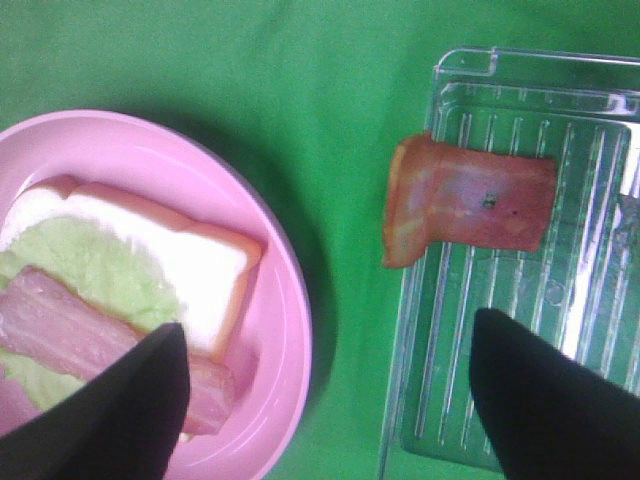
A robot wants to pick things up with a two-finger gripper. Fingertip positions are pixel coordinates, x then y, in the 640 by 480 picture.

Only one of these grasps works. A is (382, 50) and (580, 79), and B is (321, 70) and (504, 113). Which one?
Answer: A

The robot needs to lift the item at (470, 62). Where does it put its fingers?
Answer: [[474, 29], [476, 116]]

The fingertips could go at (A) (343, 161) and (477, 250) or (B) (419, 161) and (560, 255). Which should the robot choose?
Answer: A

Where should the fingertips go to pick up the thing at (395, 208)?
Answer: [[359, 191], [457, 202]]

